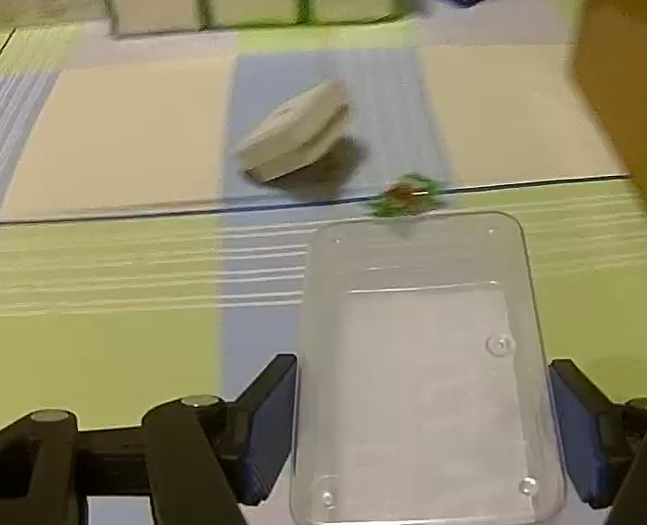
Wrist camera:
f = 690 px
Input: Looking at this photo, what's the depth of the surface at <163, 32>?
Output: The camera is 554 mm from the surface at <163, 32>.
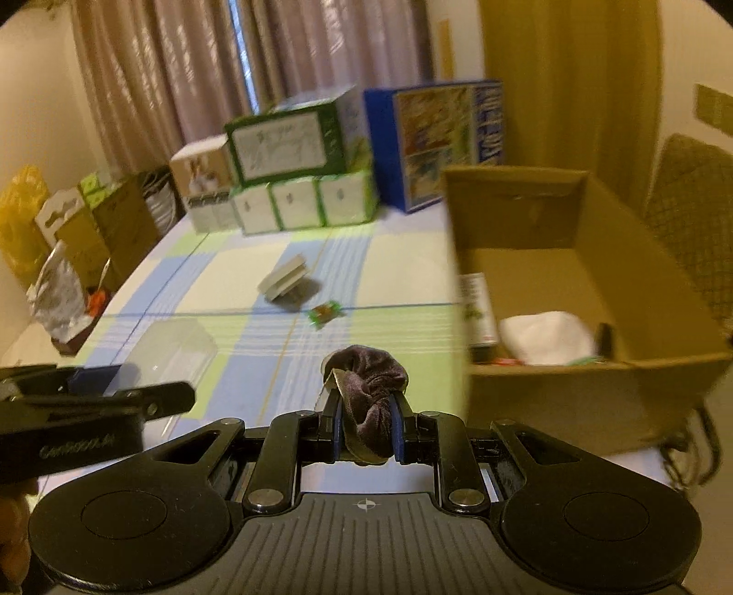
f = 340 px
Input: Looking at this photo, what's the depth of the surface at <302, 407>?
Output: The camera is 332 mm from the surface at <302, 407>.
